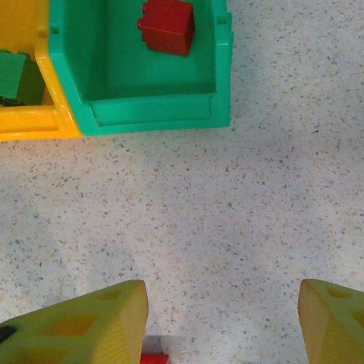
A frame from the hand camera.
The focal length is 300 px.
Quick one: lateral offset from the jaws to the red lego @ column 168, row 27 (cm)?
About 4.4cm to the left.

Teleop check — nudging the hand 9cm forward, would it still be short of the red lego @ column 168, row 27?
yes

